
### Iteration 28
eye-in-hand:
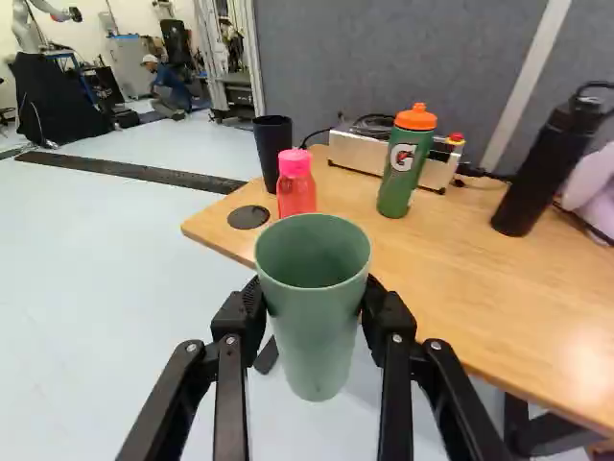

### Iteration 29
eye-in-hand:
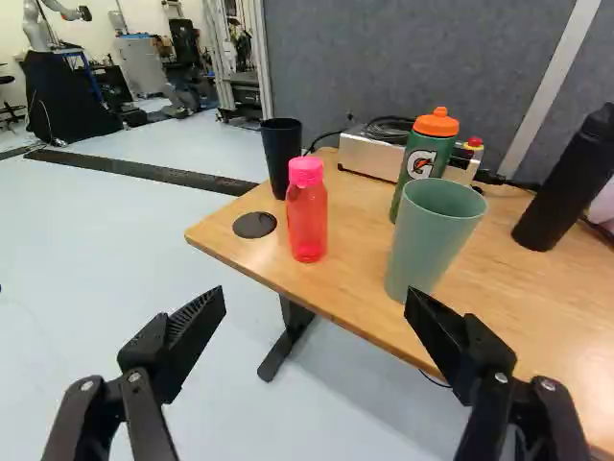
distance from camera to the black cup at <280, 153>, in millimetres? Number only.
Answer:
477
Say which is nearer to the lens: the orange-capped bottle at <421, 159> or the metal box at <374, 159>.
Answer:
orange-capped bottle
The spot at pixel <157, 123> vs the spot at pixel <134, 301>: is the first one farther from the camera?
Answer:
Yes
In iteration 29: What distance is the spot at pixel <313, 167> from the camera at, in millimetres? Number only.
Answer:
304
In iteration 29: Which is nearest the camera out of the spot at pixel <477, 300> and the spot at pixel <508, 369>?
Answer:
spot at pixel <508, 369>
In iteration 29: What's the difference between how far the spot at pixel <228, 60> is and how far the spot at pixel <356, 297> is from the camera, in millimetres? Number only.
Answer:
2703
